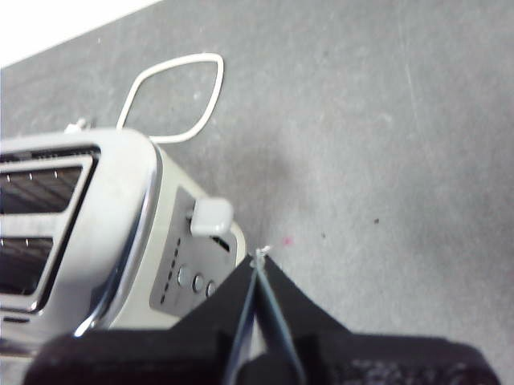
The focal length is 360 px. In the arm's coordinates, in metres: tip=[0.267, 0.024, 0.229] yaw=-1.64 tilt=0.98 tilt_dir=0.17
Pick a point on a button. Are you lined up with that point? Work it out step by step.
Button: pixel (198, 281)
Spot straight below the gripper: (347, 353)
Offset right in the picture ≈ -0.088 m
Offset up in the picture ≈ 0.037 m
Picture right, in the arm's axes = (cos(yaw), sin(yaw)) = (cos(-1.64), sin(-1.64)) = (-0.069, -0.998)
Picture up, in the arm's axes = (-sin(yaw), cos(yaw)) = (0.998, -0.069)
Move = offset right · picture right + offset up · picture up = -0.088 · (-0.069, -0.998) + 0.037 · (0.998, -0.069) = (0.043, 0.085) m
Target = tip + move = (0.267, 0.024) + (0.043, 0.085) = (0.310, 0.109) m
Distance to move = √(0.043² + 0.085²) = 0.095 m
Lined up (within 0.02 m)? 0.095 ≥ 0.02, so no
